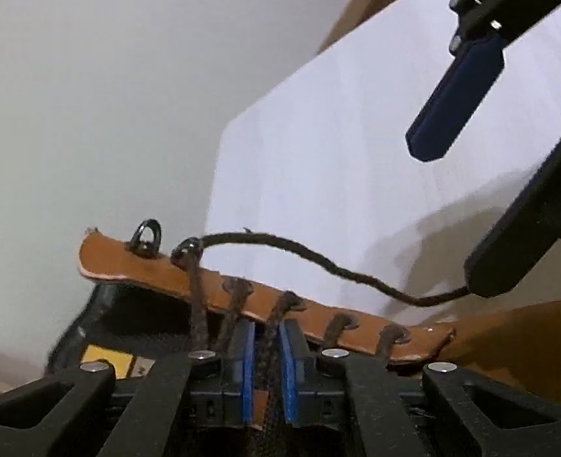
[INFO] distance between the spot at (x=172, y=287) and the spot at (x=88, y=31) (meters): 1.514
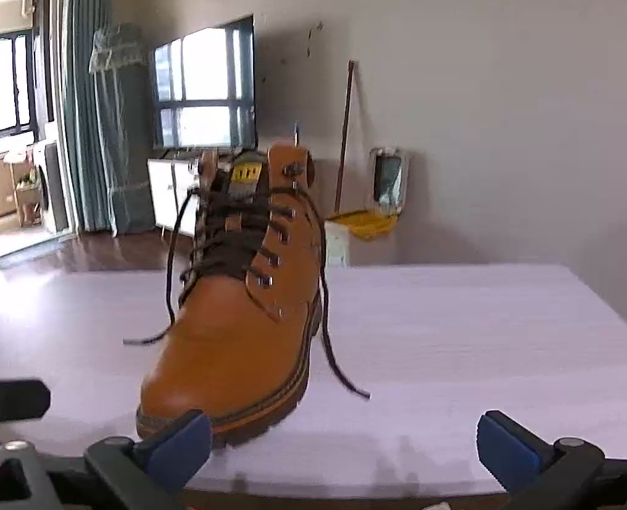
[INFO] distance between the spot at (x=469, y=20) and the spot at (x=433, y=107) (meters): 0.408
